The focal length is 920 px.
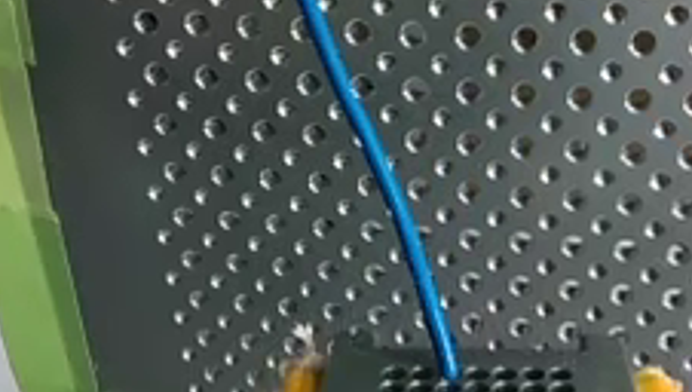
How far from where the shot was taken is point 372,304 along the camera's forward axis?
0.386 meters

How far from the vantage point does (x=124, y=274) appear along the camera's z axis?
0.416 meters

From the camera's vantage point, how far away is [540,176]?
0.338 metres

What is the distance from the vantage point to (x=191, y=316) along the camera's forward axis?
416 mm

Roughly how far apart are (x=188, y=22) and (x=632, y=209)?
178 mm

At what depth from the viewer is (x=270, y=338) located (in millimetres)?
409

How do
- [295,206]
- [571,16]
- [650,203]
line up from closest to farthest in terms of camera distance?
[571,16] → [650,203] → [295,206]

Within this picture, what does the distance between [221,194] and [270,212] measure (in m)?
0.021

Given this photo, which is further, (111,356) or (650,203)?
(111,356)

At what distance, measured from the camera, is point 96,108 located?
381 millimetres

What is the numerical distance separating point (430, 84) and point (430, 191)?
1.71 inches

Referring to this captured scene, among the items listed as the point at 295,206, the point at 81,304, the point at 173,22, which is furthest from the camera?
the point at 81,304

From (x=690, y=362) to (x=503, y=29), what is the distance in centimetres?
15.7

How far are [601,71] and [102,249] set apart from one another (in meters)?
0.226

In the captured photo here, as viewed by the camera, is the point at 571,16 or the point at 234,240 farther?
the point at 234,240

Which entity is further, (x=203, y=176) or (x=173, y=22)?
(x=203, y=176)

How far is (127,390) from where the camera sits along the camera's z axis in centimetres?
44.8

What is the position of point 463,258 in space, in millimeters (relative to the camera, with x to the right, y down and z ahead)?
(47, 25, 364)

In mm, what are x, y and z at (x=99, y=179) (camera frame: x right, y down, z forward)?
(-100, -6, 396)

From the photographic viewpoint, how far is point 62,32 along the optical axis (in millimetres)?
369

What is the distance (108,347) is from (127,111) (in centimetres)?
12.2

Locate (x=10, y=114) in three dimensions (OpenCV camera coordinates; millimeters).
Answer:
(-132, -32, 394)

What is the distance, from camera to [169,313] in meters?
0.419
